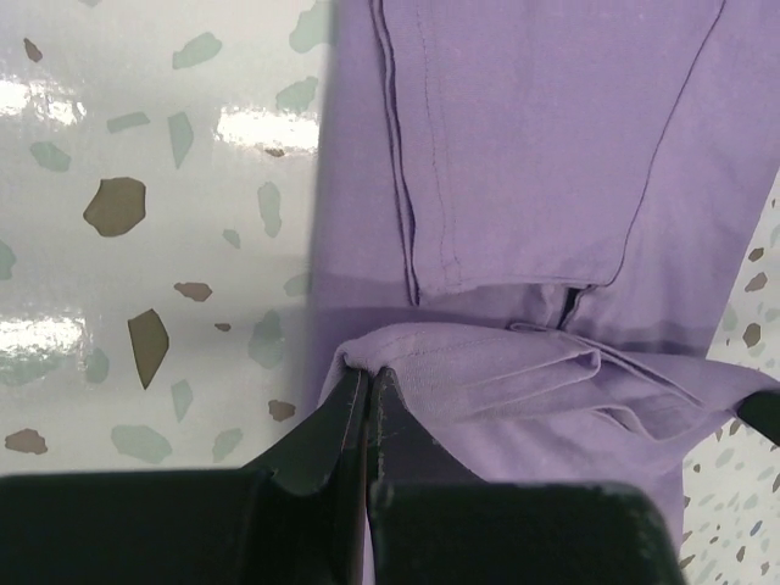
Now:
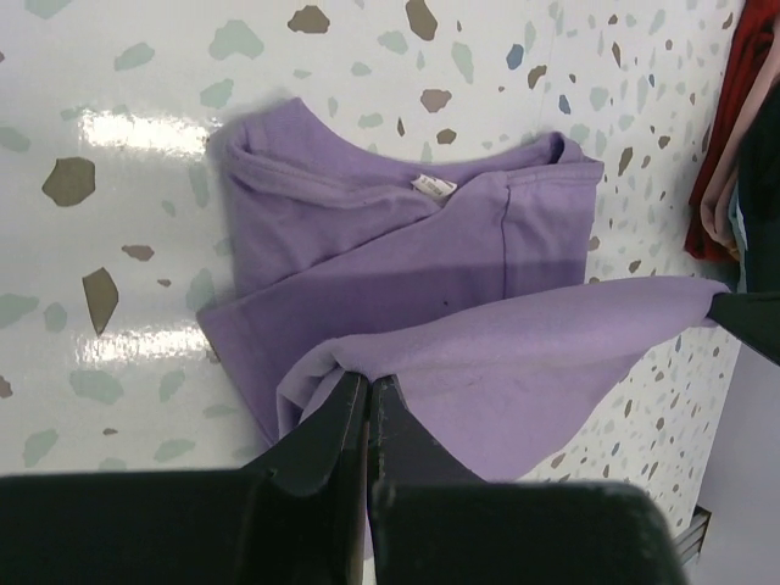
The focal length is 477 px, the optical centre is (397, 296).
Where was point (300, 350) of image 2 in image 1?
hidden
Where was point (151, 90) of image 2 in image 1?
[216, 93]
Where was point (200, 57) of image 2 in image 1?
[278, 50]
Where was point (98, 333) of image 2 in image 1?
[144, 383]
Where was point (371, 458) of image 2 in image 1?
on the gripper
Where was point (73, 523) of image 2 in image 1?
on the gripper
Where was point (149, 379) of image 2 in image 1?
[201, 437]
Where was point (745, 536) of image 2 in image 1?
out of view
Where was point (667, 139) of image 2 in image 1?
out of view
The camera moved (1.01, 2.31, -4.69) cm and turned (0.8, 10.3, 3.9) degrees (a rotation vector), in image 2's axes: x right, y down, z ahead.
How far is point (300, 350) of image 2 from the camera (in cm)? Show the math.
In image 1: hidden, so can't triangulate
Depth ~ 23.1 cm
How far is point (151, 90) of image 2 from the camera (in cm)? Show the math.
In image 1: (216, 93)
Lens distortion: small
Corrected for the turn = (216, 93) rotated by (-0.8, -10.3, -3.9) degrees = (96, 99)
Parallax in x = 96 - 151 = -55 px
Pixels from centre = 96 - 397 = -301 px
Depth = (focal length * move right - pixels from centre * move ahead) / parallax = (477 * 1.01 - (-301) * (-4.69)) / (-55) = (481.77 - 1411.69) / (-55) = -929.92 / (-55) = 16.9 cm
